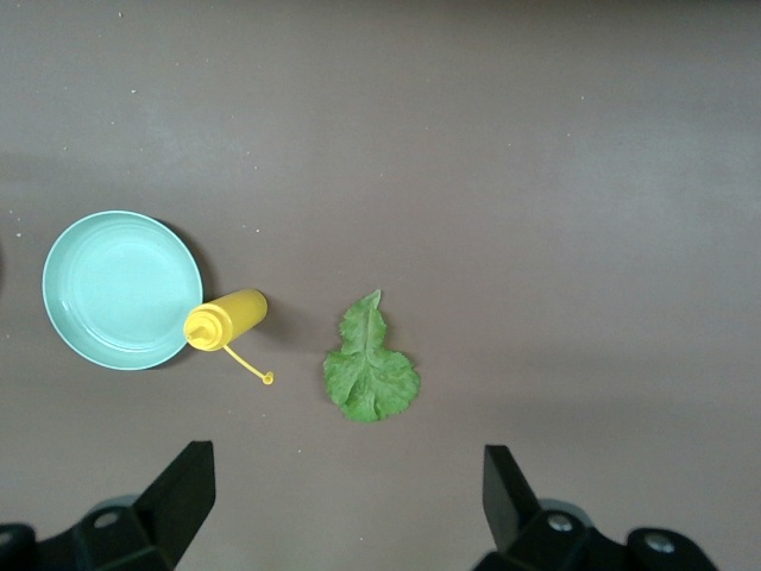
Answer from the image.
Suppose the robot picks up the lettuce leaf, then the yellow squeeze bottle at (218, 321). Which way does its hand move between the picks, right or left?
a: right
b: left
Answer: b
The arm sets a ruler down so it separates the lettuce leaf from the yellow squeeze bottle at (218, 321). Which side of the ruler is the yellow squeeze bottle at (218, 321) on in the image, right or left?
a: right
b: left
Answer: b
